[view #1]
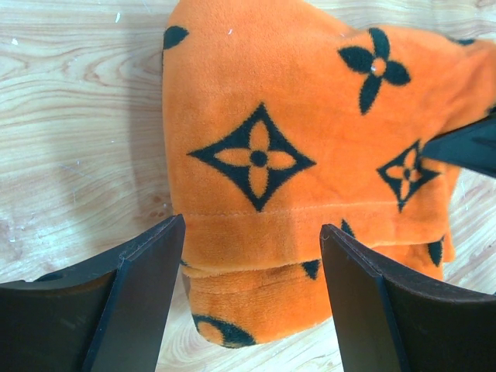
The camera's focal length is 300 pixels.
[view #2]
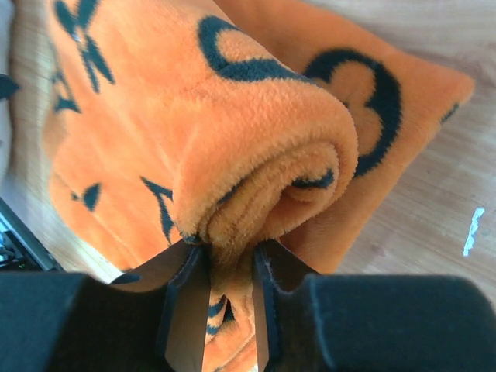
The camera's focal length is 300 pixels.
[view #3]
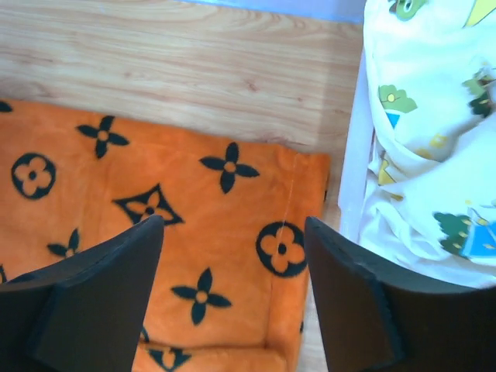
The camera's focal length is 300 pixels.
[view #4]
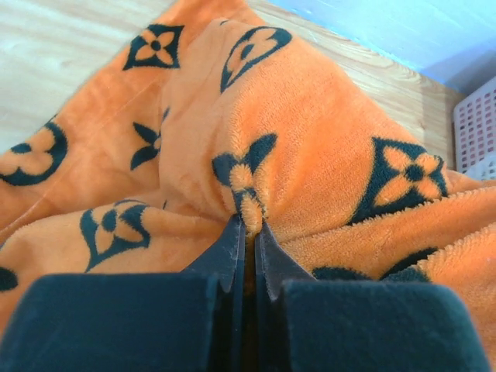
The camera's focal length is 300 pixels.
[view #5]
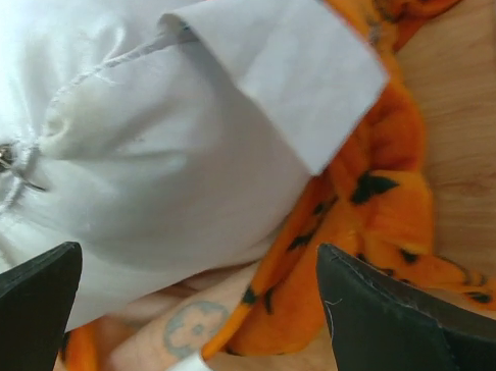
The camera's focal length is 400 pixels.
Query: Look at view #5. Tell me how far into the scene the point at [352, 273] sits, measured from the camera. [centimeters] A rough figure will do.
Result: 12
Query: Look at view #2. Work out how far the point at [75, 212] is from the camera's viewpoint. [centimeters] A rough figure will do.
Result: 24
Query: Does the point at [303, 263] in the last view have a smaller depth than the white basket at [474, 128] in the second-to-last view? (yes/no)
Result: yes
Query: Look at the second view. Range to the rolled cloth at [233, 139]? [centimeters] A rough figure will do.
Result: 9
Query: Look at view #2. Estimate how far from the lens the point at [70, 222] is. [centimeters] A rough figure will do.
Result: 25
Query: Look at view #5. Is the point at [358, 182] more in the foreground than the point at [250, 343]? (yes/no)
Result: yes
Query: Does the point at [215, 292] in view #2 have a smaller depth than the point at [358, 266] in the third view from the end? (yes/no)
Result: no
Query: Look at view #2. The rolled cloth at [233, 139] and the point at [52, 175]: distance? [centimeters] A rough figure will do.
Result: 22
